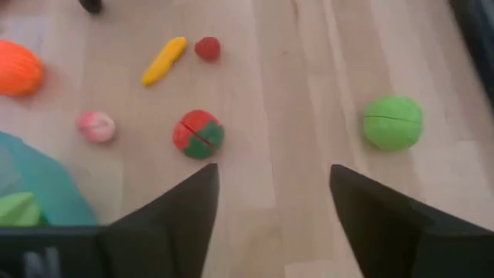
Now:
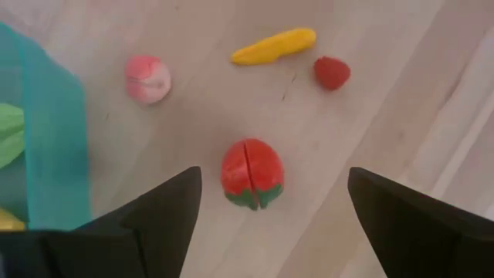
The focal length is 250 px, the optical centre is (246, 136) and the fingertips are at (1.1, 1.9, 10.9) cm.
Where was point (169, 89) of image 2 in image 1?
[114, 125]
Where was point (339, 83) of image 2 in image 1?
[217, 50]
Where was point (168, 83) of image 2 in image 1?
[111, 121]
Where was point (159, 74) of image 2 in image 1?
[100, 117]
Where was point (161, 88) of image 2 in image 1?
[108, 125]
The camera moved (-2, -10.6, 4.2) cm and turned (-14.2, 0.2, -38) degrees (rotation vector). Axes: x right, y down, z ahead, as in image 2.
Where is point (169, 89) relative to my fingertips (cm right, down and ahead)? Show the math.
Same point in image 1: (114, 125)
Lens distortion: small
Corrected for the turn = (114, 125) rotated by (14.2, -0.2, 38) degrees = (160, -23)
Parallax in y = -23 − 89 = -112 px
Pixels from centre = -23 − 136 = -159 px
Depth = (focal length × move down − pixels from centre × move ahead) / parallax = (250 × (-10.6) − (-159) × 4.2) / (-112) = (-2650 − (-667.8)) / (-112) = -1982.2 / (-112) = 17.7 cm
Right of the camera = (x − centre x) × depth / focal length = (169 − 246) × 17.7 / 250 = -5.5 cm
Down from the camera = (y − centre y) × depth / focal length = (89 − 136) × 17.7 / 250 = -3.3 cm
Offset = (right, down, depth) − fingertips = (-5.5, -3.3, 17.7) − (1.1, 1.9, 10.9) = (-6.6, -5.2, 6.8) cm
Between the fingers? no
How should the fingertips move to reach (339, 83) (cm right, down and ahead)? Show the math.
Same point in image 1: (217, 50)
Lens distortion: small
Corrected for the turn = (217, 50) rotated by (14.2, -0.2, 38) degrees = (301, -23)
Parallax in y = -23 − 83 = -106 px
Pixels from centre = -23 − 136 = -159 px
Depth = (focal length × move down − pixels from centre × move ahead) / parallax = (250 × (-10.6) − (-159) × 4.2) / (-106) = (-2650 − (-667.8)) / (-106) = -1982.2 / (-106) = 18.7 cm
Right of the camera = (x − centre x) × depth / focal length = (339 − 246) × 18.7 / 250 = 7.0 cm
Down from the camera = (y − centre y) × depth / focal length = (83 − 136) × 18.7 / 250 = -4.0 cm
Offset = (right, down, depth) − fingertips = (7.0, -4.0, 18.7) − (1.1, 1.9, 10.9) = (5.9, -5.9, 7.8) cm
Between the fingers? no
